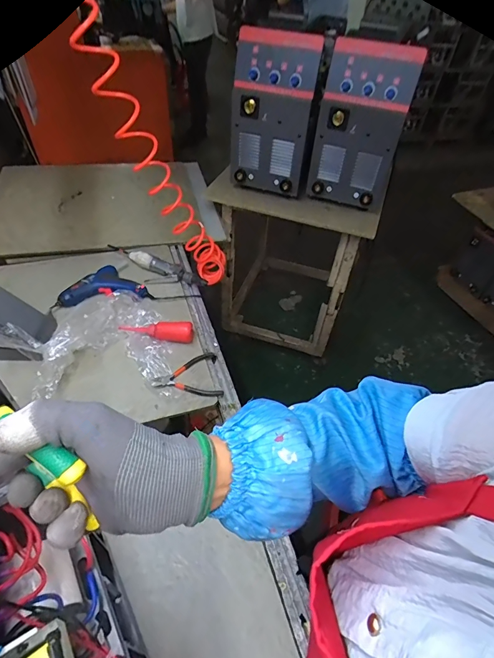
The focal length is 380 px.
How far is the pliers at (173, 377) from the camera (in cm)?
83.4
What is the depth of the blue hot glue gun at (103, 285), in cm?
99.9
